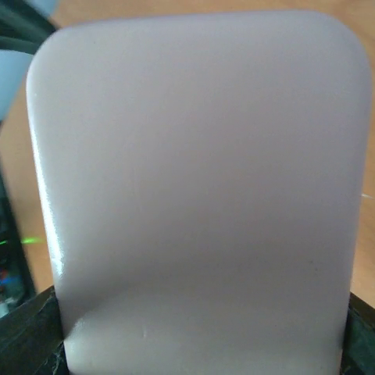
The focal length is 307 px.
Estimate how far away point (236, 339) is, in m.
0.073
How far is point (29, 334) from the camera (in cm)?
6.5
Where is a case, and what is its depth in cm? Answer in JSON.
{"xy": [201, 179], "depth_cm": 6.3}
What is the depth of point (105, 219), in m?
0.066
